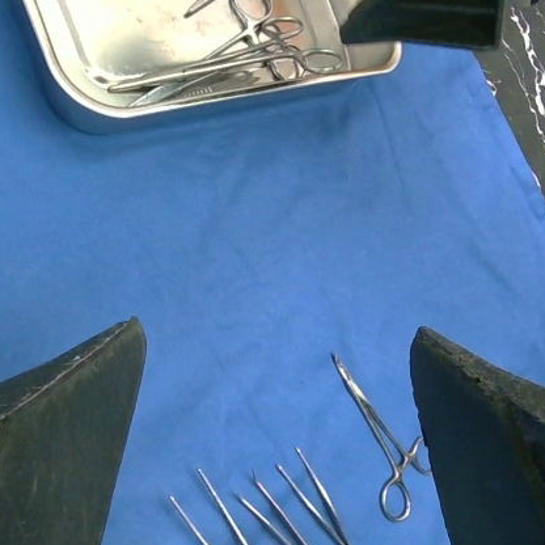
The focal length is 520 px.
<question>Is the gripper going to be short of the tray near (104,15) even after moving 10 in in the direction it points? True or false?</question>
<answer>False.</answer>
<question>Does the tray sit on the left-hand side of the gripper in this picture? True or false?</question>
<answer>True.</answer>
